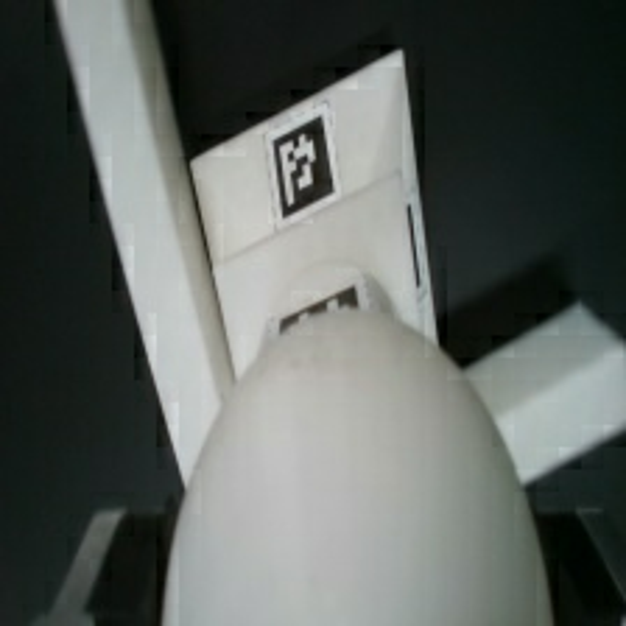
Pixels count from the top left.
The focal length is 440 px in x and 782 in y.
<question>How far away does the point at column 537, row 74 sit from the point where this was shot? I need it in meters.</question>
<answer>0.180 m</answer>
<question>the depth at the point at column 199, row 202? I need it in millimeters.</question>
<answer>175 mm</answer>
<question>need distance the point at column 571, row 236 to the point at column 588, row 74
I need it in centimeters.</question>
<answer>3.8 cm</answer>
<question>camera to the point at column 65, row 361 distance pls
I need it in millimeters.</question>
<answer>194 mm</answer>
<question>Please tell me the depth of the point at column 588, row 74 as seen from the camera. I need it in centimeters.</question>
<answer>18.1 cm</answer>
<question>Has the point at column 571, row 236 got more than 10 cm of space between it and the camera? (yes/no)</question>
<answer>yes</answer>
